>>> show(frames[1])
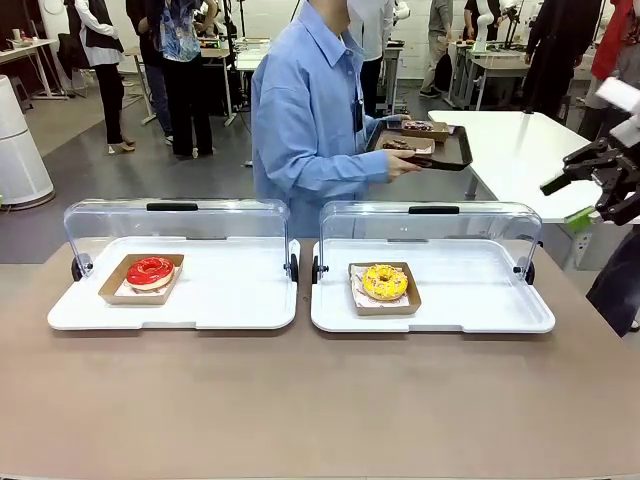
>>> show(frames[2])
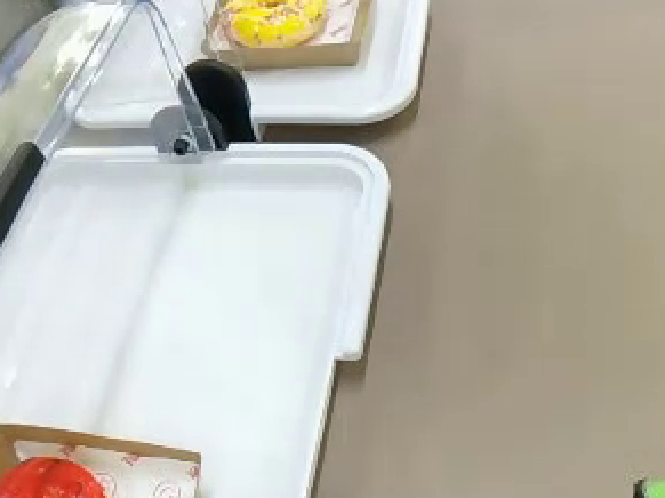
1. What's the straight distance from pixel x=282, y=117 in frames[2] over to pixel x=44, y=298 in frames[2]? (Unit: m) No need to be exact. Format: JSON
{"answer_m": 0.24}
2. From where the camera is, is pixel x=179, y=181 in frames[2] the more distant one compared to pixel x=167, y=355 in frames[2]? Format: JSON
{"answer": true}
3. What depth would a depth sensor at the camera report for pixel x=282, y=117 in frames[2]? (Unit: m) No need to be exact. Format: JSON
{"answer_m": 0.66}
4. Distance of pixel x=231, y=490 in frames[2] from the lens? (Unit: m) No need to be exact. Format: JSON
{"answer_m": 0.45}
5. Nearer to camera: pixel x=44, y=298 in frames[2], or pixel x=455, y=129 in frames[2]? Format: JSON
{"answer": "pixel x=44, y=298 in frames[2]"}
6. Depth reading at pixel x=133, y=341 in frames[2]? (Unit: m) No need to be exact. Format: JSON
{"answer_m": 0.52}
